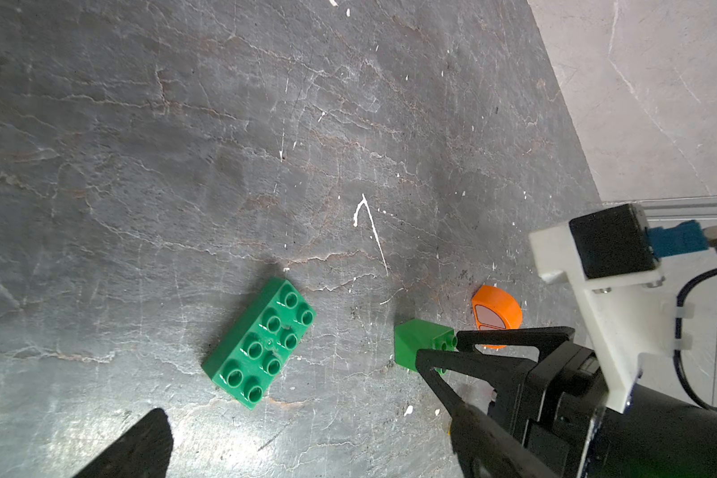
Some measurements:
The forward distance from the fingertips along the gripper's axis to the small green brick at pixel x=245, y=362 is 5.9 cm.
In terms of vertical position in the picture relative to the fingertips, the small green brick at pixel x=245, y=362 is further up.
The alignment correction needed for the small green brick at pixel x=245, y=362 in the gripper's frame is 3.7 cm to the left and 3.3 cm down.
